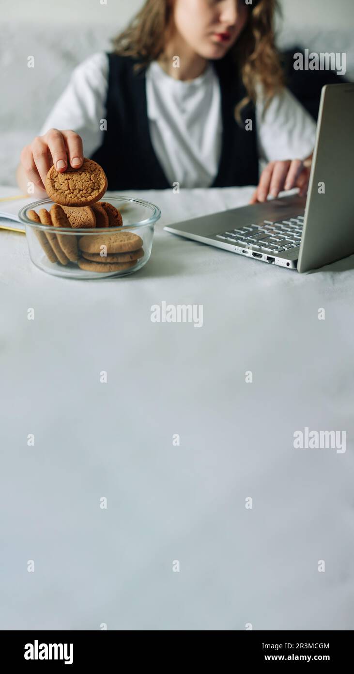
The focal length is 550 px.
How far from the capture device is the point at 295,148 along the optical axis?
1.52 metres

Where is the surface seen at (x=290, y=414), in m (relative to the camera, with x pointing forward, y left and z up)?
(0.49, -0.10, -0.07)

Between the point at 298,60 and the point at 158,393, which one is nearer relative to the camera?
the point at 158,393

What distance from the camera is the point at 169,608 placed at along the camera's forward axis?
48 cm

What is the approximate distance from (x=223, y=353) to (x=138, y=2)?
5.65 ft

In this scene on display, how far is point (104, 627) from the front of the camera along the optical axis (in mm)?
490

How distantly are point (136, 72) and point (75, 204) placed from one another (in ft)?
3.51

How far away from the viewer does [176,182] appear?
1.62 metres

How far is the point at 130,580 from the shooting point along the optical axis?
0.48 meters

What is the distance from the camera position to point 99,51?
180cm

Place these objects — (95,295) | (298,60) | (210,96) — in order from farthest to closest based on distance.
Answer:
(298,60) → (210,96) → (95,295)

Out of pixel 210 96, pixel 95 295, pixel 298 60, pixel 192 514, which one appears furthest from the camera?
pixel 298 60

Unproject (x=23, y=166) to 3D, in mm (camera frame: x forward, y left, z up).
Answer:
(747, 207, 231)

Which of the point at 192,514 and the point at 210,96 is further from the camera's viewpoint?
the point at 210,96

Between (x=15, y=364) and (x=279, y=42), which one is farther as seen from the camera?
(x=279, y=42)

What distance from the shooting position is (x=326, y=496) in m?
0.48

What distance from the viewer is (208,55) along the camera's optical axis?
1460 mm

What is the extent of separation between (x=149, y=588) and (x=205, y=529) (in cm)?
7

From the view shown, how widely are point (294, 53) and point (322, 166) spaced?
5.04 feet

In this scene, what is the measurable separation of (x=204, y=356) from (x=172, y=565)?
18 cm

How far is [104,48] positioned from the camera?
5.93ft

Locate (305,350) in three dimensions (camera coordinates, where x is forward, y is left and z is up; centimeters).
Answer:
(52, -12, -1)
